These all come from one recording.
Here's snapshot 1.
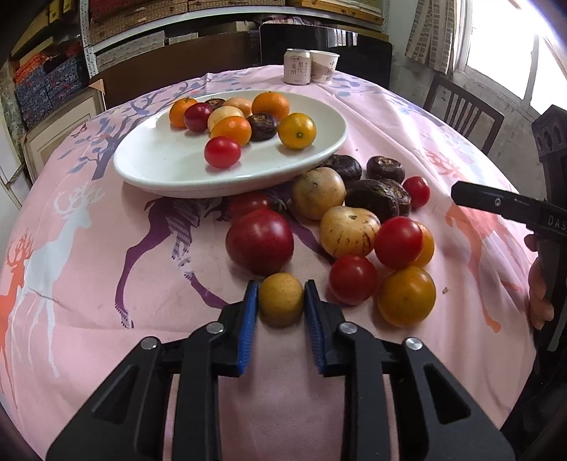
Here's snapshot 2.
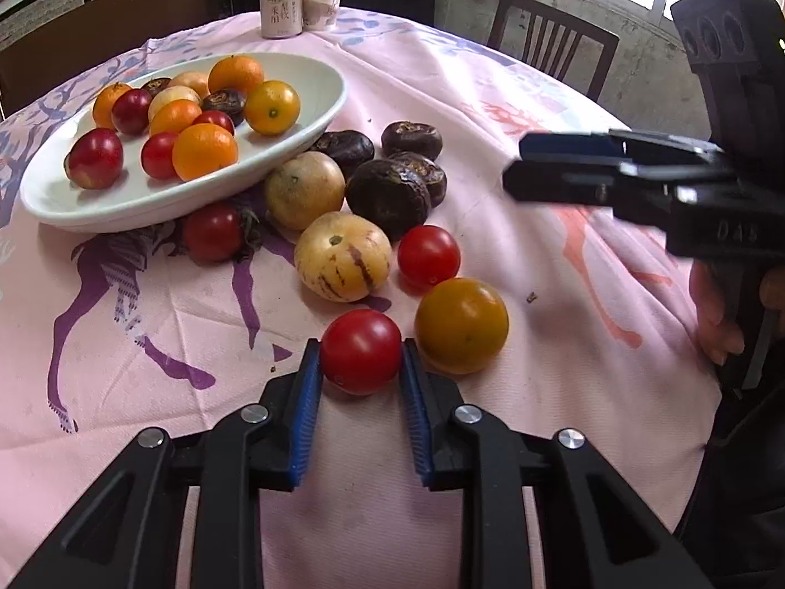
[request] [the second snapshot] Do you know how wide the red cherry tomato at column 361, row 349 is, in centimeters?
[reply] 2.7 cm
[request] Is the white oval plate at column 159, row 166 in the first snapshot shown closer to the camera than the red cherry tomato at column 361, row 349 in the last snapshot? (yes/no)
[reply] no
